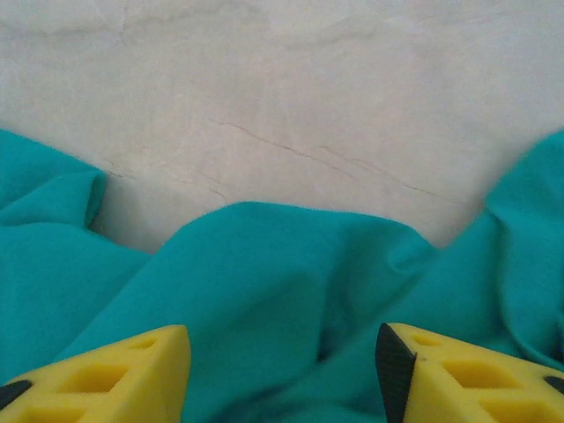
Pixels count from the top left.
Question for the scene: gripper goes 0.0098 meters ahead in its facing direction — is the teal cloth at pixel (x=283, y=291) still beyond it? Yes.
